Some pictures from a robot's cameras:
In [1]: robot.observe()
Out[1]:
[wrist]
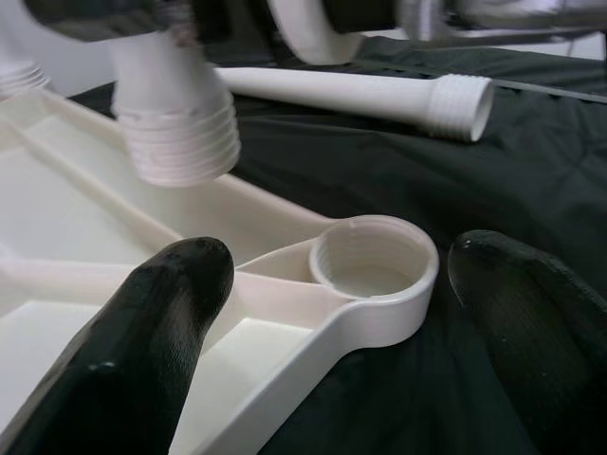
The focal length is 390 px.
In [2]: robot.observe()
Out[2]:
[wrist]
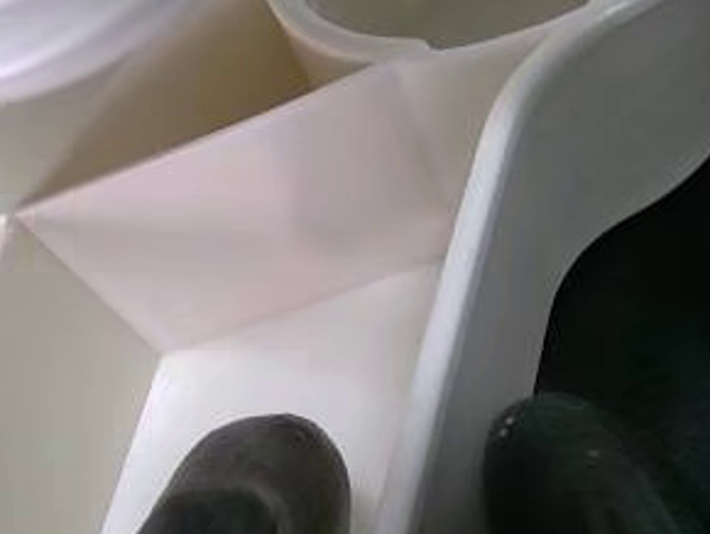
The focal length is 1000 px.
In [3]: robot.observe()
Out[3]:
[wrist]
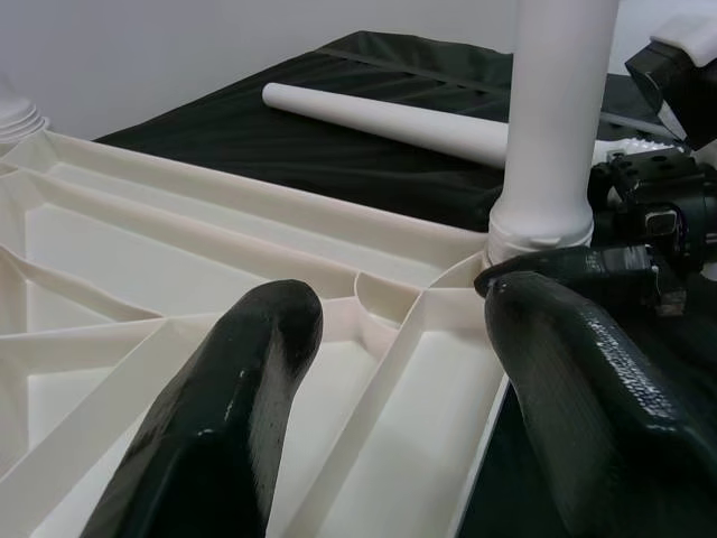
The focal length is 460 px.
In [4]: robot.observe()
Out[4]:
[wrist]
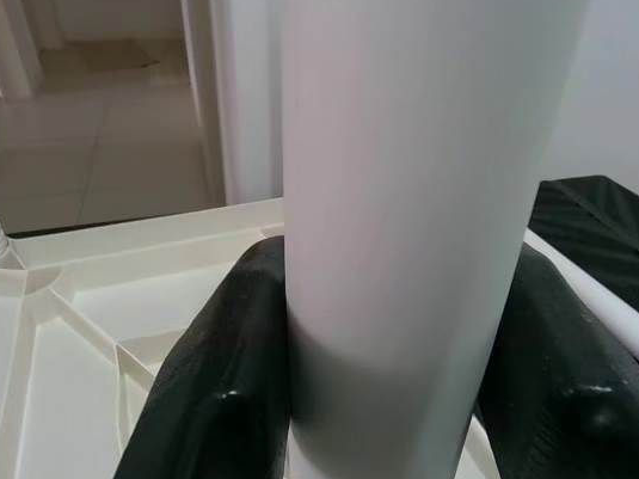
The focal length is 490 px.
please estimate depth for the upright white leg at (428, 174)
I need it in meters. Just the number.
0.054
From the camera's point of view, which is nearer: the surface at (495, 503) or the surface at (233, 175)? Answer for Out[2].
surface at (495, 503)
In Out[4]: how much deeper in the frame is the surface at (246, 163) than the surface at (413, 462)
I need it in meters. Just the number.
0.456
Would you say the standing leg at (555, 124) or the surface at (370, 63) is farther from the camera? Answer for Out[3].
surface at (370, 63)
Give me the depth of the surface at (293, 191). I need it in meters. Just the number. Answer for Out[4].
0.062
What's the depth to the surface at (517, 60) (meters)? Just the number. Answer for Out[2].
0.105
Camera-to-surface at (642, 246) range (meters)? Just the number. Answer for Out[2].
0.122
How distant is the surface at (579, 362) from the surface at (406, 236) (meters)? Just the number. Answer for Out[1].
0.110
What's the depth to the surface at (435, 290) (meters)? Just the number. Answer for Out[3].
0.222
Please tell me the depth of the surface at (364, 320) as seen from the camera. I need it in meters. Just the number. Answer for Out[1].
0.147
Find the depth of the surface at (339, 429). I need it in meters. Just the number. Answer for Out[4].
0.071
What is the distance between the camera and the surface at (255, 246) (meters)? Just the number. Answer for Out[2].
0.141
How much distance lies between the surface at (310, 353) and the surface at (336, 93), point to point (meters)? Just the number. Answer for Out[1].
0.243
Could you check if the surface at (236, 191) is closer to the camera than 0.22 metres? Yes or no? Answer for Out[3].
no
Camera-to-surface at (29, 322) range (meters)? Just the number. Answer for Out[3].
0.251
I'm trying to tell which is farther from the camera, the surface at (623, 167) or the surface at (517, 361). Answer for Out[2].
surface at (623, 167)
